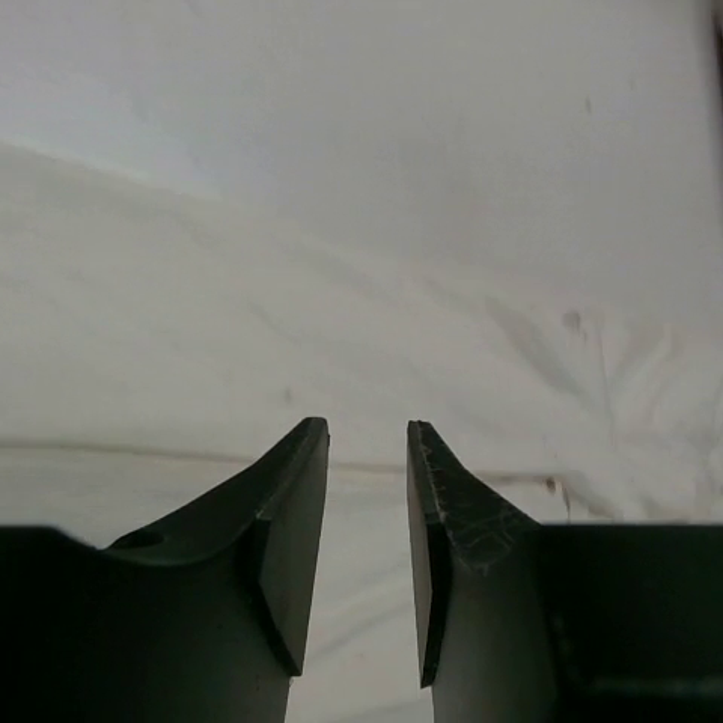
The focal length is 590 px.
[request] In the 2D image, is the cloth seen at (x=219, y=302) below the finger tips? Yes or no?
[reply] no
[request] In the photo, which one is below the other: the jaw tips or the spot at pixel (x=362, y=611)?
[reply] the spot at pixel (x=362, y=611)
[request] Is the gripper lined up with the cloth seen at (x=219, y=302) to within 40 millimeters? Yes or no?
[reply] no
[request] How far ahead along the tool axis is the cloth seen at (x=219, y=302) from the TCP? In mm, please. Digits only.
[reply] 112
